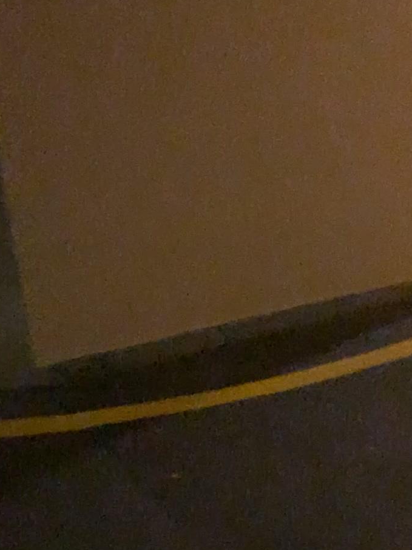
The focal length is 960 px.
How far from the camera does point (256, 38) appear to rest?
14.5 ft

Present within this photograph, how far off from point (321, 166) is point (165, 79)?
2.96 feet

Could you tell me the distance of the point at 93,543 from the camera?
2944 mm

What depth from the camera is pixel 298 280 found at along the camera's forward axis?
4.75 metres

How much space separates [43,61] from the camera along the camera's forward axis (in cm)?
405

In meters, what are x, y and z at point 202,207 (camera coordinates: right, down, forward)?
(-0.02, -0.32, 4.48)

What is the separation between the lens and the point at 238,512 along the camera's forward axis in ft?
9.88

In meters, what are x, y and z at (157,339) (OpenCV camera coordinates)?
(-0.23, 0.30, 4.50)

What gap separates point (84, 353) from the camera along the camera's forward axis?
4379mm

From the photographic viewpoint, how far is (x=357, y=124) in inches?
186

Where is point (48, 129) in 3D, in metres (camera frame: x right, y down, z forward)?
(-0.68, -0.62, 4.12)

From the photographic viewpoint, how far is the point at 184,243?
4.48m

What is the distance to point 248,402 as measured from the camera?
3.82 m
